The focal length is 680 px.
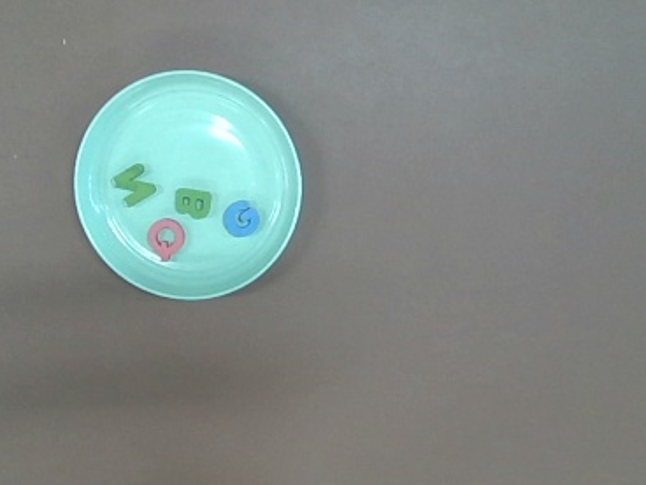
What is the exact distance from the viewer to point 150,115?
60.0 cm

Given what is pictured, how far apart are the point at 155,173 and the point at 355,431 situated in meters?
0.310

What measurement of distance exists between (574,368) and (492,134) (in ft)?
0.776

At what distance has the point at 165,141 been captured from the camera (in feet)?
1.985

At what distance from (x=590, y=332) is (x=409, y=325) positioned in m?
0.171

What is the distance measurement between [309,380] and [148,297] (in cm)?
17.2

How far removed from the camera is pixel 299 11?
0.600 m

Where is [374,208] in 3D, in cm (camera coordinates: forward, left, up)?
(62.7, -4.6, 3.0)

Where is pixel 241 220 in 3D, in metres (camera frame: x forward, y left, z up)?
(0.616, 0.074, 0.019)

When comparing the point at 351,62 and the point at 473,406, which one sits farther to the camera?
the point at 473,406

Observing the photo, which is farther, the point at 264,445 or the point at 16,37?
the point at 264,445

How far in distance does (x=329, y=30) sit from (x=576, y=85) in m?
0.222

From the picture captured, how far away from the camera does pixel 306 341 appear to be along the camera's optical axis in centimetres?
64.0

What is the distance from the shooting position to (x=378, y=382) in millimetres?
649

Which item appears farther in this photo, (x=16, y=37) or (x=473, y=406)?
(x=473, y=406)

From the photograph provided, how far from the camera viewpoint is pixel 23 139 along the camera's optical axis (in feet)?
1.974

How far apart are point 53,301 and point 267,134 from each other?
254 millimetres

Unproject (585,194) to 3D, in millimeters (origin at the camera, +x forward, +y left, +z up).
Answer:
(635, -236, 42)

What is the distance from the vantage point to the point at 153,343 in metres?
0.633

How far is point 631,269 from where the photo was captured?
0.646 meters

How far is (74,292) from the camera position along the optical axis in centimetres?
62.2
